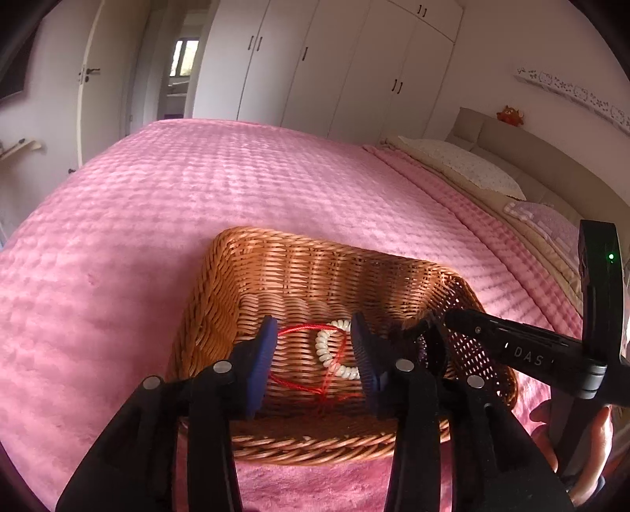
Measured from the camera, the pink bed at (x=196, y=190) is 14.6 inches away.
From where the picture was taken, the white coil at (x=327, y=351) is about 7.3 inches away.
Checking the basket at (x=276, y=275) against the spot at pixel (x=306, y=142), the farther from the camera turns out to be the spot at pixel (x=306, y=142).
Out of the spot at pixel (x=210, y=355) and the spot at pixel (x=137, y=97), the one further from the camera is the spot at pixel (x=137, y=97).
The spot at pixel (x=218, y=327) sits 6.3 inches from the camera.
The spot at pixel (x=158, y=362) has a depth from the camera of 5.9 inches.
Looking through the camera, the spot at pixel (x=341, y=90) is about 63.0 inches away.
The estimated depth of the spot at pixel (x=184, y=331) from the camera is 4.9 inches.
